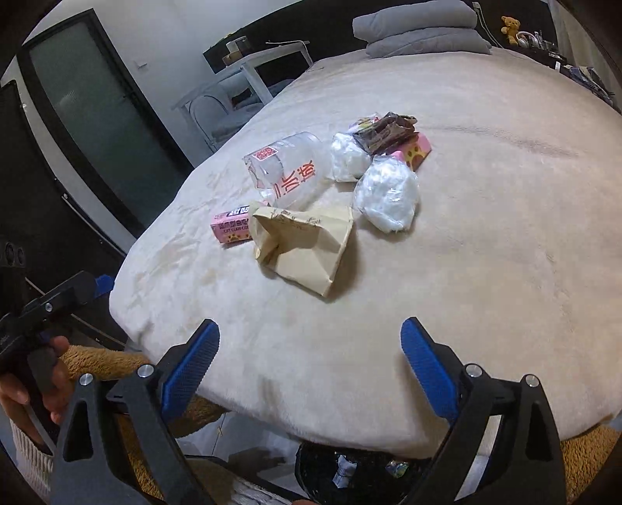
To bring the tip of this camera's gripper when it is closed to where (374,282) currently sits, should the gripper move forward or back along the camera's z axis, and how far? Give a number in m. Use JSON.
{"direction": "forward", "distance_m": 0.037}

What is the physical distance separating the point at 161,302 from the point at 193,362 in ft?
0.679

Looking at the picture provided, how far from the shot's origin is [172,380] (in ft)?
0.213

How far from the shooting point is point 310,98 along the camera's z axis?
0.538m

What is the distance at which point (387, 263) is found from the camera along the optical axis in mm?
170

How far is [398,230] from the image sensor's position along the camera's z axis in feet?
0.596

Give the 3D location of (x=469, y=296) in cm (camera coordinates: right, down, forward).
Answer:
(10.6, 2.6, 13.0)

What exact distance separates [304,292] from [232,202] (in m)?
0.193

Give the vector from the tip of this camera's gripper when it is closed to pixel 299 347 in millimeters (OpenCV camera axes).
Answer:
(-7, 26, 30)

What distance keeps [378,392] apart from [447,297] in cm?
7.5

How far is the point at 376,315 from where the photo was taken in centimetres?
15.2

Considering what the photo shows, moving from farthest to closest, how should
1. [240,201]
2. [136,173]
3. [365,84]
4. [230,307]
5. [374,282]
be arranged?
[136,173], [365,84], [240,201], [230,307], [374,282]

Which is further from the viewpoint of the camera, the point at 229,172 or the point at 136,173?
the point at 136,173

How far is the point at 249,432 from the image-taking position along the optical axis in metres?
0.540

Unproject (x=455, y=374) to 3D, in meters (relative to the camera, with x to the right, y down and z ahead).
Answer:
(0.052, 0.041, 0.065)

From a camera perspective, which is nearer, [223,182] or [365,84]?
[223,182]

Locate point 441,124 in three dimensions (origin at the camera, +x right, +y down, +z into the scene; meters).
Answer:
(0.174, -0.174, 0.240)

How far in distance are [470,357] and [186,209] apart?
43.0 cm

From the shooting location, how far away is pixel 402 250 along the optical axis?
0.560ft

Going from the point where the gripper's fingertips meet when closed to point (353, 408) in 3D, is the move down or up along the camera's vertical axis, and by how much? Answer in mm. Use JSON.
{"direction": "down", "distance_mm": 58}

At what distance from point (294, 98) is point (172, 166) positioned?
1.232m

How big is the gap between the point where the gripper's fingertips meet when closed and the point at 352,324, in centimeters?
4.0

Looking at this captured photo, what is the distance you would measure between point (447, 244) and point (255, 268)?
164mm

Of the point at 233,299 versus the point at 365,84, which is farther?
the point at 365,84

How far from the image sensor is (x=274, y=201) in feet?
0.716

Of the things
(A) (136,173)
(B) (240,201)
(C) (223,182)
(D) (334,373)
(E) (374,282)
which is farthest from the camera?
(A) (136,173)

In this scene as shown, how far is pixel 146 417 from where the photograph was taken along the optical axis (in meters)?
0.045
